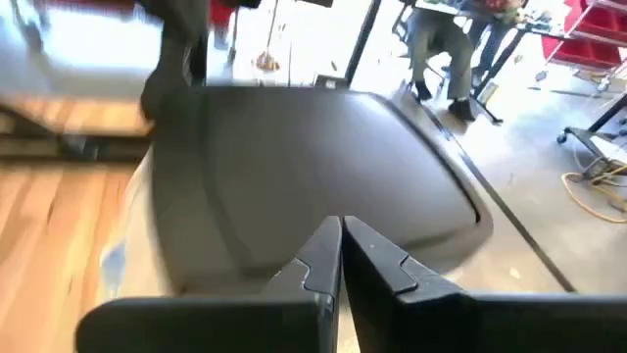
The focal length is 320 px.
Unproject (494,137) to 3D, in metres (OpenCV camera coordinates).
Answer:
(1.469, -0.318, 2.550)

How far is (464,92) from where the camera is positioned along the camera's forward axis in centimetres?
255.9

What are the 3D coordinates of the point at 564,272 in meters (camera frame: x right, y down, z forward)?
(1.376, 0.520, 1.711)

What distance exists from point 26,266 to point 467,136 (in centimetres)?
260.6

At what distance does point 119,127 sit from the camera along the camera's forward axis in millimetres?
608

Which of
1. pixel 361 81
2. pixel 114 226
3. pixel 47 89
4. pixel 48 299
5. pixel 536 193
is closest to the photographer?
pixel 48 299

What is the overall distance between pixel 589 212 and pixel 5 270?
2.891 m

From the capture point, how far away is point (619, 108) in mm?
2719

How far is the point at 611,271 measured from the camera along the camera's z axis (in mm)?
1809

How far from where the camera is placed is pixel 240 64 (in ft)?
7.214

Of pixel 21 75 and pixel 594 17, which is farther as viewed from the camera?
pixel 594 17

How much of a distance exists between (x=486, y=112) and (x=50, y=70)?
318.2 centimetres

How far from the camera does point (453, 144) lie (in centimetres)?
230.8

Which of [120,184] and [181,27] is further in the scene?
[120,184]

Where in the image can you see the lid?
[323, 168]

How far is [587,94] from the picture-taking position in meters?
3.634

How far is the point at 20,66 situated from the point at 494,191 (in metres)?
2.868

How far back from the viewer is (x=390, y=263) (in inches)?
2.76
